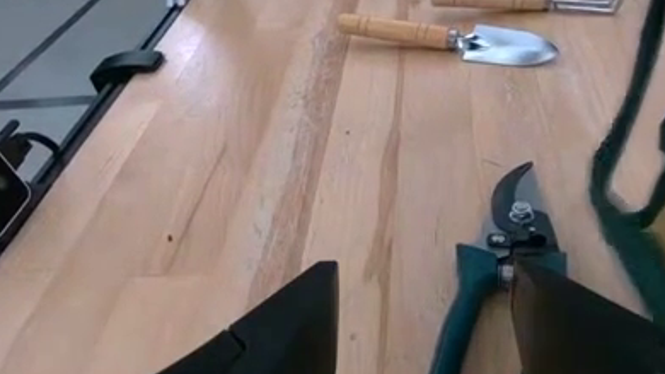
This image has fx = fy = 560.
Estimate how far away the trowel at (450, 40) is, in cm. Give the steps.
Physical size ≈ 17.1 cm
Endpoints: (340, 28), (556, 52)
Size in pixels = √((556 - 340)² + (52 - 28)²) = 217 px
Depth = focal length × physical size / size in pixels = 560 × 17.1 / 217 = 44.1 cm
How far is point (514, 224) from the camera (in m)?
0.280
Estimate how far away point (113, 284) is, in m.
0.297
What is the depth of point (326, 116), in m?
0.386
